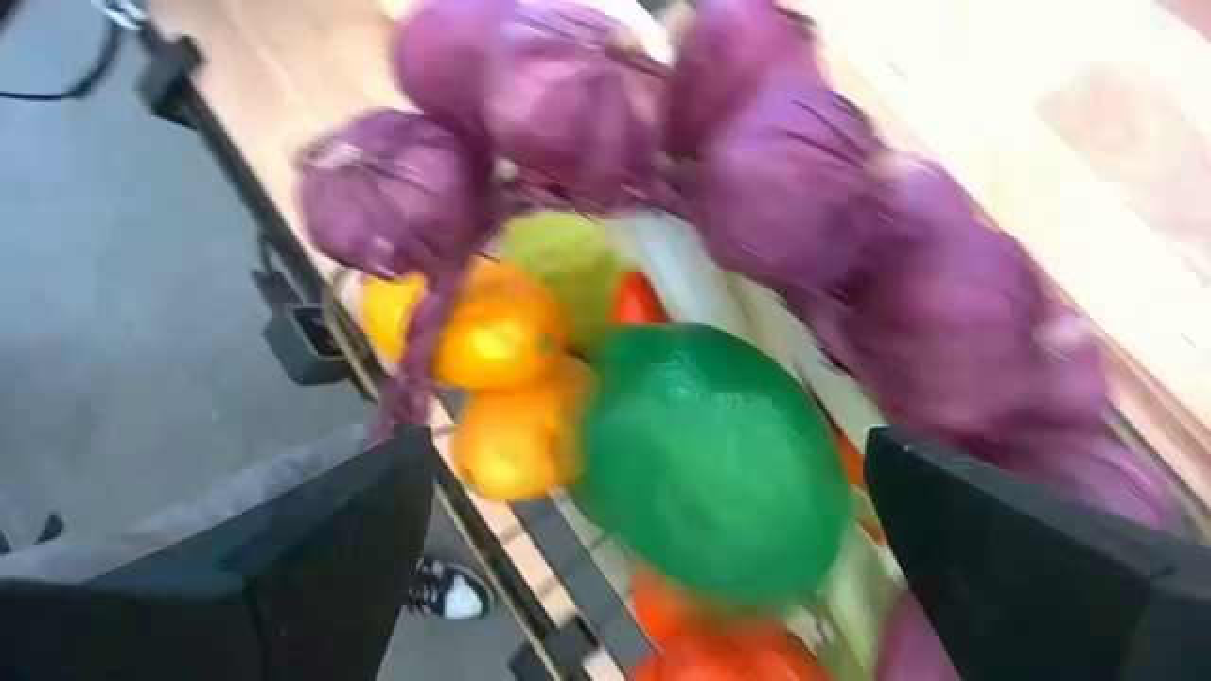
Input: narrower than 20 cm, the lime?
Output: yes
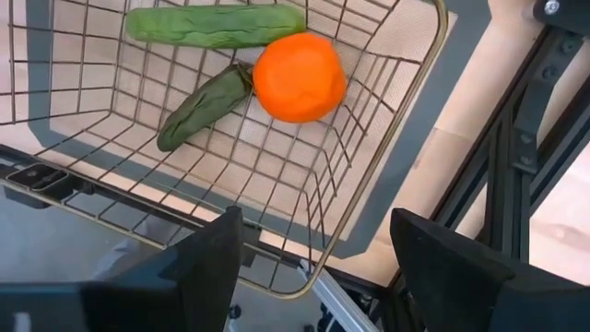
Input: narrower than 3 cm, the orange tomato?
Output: no
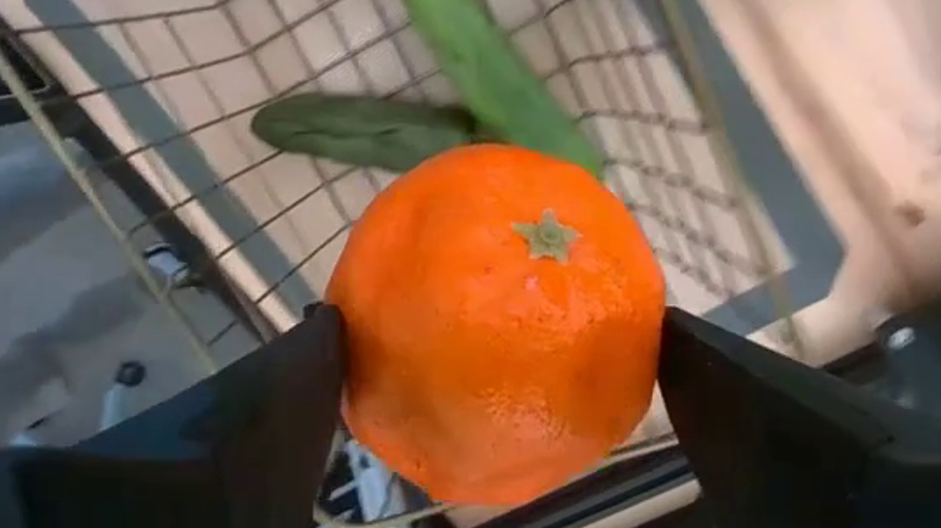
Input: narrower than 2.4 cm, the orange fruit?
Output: no
